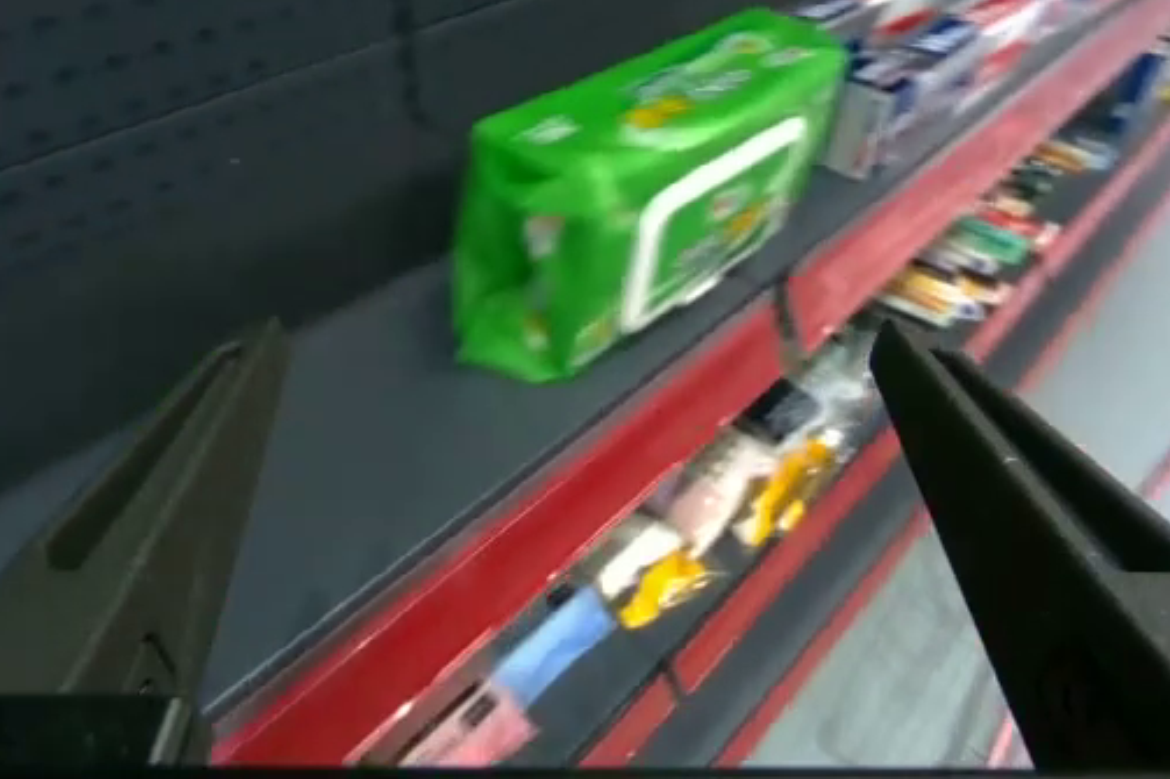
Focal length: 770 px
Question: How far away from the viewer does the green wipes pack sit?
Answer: 28.3 cm

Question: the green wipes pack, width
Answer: 10.7 cm

